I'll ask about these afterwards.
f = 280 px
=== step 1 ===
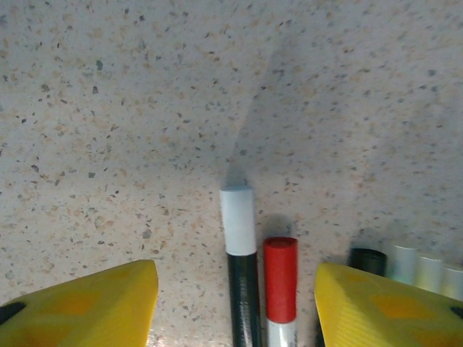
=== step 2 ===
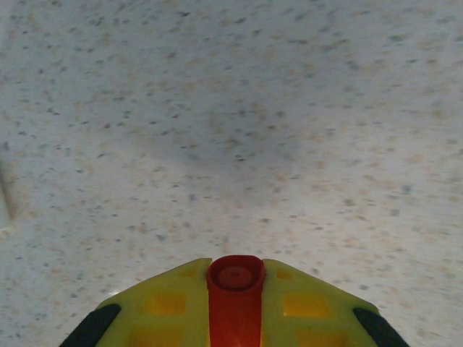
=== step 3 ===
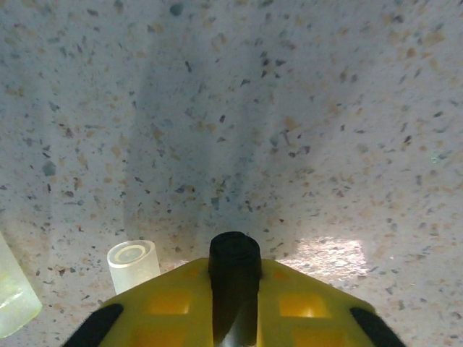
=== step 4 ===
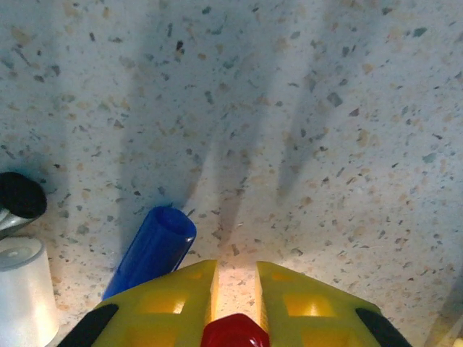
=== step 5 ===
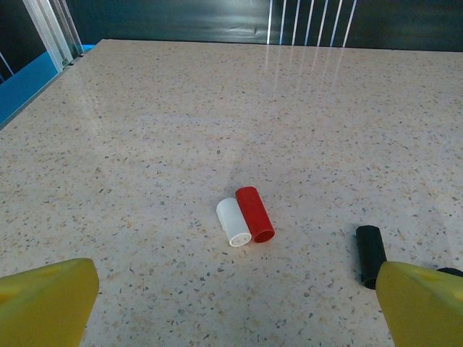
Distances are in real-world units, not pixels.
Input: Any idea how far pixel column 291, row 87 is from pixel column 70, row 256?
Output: about 27.7 centimetres
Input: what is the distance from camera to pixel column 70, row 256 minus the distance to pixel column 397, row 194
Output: about -3.3 centimetres
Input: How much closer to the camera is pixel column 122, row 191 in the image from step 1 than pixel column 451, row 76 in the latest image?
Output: 20.8 centimetres
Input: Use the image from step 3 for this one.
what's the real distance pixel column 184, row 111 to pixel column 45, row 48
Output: about 4.2 centimetres
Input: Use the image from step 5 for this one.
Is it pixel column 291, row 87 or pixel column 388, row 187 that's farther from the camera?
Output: pixel column 291, row 87
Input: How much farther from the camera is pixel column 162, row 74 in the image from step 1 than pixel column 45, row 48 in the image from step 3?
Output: 5.6 centimetres
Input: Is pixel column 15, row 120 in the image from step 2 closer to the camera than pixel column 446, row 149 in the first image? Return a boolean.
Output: true
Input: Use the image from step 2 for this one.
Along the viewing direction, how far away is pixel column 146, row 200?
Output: about 13.3 centimetres
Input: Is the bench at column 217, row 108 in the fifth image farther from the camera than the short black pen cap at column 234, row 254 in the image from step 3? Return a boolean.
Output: true
